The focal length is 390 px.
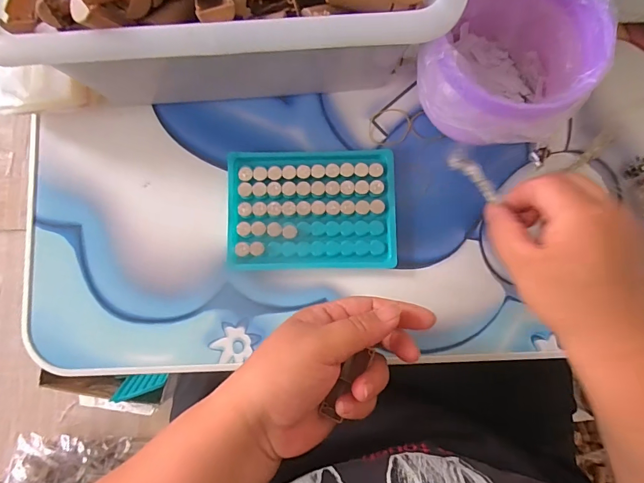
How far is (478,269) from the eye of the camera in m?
0.312

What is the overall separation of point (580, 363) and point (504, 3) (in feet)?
0.822

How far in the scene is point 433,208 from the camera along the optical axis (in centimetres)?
31.9

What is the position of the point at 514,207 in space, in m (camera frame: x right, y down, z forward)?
(0.135, -0.024, 0.275)

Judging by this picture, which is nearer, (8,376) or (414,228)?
(414,228)

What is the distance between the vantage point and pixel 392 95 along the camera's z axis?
1.075 feet

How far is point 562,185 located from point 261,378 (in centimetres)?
21.7

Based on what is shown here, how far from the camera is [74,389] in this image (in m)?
0.692

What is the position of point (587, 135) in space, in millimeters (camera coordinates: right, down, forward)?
(215, -86, 319)

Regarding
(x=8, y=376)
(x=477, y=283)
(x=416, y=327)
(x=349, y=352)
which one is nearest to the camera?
(x=349, y=352)

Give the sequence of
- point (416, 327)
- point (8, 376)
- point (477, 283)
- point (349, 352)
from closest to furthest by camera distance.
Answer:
point (349, 352) < point (416, 327) < point (477, 283) < point (8, 376)

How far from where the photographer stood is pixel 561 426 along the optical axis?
0.348m

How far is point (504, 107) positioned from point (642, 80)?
0.189m

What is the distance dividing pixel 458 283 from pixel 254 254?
16.3 cm

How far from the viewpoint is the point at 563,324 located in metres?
0.242

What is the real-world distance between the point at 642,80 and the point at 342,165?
0.262m

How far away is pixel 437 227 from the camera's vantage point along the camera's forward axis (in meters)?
0.317

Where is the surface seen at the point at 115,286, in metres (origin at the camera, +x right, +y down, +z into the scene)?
(-0.166, 0.036, 0.316)

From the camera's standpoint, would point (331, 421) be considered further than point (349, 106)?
No

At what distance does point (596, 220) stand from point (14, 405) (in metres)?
1.051

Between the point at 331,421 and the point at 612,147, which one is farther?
the point at 612,147

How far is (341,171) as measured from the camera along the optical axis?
1.027 feet

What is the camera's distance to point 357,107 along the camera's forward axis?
32.8 centimetres
